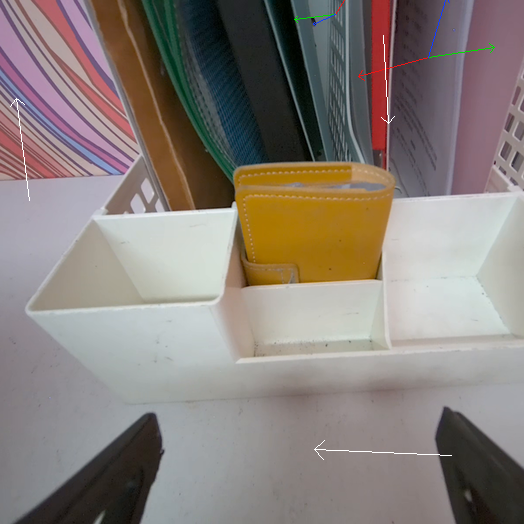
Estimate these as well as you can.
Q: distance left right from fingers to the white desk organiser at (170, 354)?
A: left: 6.5 centimeters
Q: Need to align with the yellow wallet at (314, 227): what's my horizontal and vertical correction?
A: right: 0.4 centimeters, up: 3.8 centimeters
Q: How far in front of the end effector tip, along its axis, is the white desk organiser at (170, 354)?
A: around 4.5 centimeters
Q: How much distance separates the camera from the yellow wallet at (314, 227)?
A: around 14.1 centimeters
